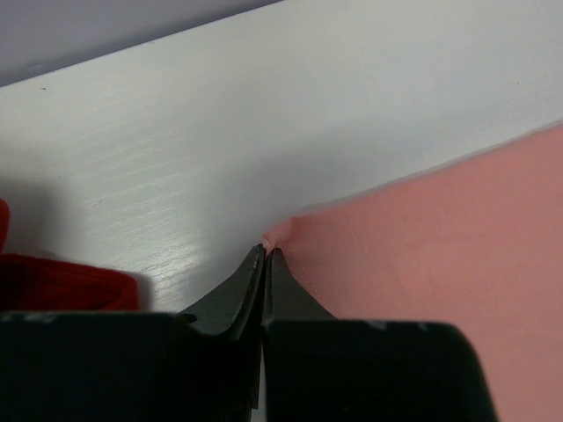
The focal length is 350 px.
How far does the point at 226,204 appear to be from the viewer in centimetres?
15.6

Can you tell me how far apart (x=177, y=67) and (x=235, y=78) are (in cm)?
2.7

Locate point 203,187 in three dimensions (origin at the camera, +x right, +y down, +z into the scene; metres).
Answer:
(-0.034, -0.012, 0.155)

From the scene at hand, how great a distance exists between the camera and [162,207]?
15.2 cm

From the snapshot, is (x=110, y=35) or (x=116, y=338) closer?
(x=116, y=338)

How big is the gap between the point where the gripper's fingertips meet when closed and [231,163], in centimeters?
4.4

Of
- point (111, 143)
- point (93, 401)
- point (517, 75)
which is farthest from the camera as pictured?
point (517, 75)

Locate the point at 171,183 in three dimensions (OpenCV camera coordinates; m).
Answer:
(-0.048, -0.013, 0.154)

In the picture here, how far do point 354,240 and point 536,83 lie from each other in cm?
13.0

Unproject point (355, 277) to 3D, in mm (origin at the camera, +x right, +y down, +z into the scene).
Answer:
(35, 30, 158)

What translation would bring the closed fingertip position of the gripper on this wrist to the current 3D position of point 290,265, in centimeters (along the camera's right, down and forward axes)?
(1.1, 0.6, 0.6)

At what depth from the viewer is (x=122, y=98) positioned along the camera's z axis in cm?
15.4

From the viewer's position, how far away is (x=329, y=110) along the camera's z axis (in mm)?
165

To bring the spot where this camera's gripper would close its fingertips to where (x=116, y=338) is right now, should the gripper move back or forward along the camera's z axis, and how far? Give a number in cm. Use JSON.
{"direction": "back", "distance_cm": 11.7}

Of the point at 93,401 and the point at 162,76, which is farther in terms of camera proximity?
the point at 162,76

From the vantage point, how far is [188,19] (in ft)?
0.53

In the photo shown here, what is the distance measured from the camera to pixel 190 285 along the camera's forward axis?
151mm

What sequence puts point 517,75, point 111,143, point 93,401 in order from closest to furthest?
point 93,401 < point 111,143 < point 517,75

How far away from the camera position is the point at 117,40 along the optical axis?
6.09 inches

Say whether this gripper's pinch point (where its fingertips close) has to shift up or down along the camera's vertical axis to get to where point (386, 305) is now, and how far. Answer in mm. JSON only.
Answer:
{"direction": "down", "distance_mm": 25}

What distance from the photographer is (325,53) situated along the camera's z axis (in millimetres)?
167

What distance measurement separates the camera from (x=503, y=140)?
0.17 meters

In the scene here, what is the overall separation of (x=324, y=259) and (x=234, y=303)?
0.08m

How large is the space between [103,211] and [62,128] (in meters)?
0.04

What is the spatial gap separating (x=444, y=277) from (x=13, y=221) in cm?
19.4

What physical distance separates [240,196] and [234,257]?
2.7 centimetres
